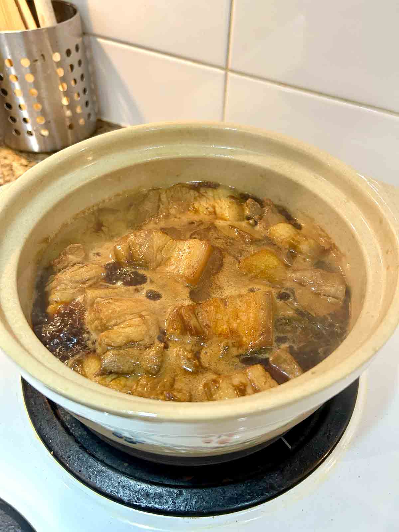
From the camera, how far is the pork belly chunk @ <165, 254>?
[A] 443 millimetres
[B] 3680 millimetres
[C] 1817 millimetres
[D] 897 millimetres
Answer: A
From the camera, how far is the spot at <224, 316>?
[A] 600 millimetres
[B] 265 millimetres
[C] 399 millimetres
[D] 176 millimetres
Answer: C
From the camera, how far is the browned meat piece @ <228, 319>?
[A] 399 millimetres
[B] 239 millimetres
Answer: A
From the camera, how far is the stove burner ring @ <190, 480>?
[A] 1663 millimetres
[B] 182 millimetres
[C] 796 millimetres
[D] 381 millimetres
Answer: D
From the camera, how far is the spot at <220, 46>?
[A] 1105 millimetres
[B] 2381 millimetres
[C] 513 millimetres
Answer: C
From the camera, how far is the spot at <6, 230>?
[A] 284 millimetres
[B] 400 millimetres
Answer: B
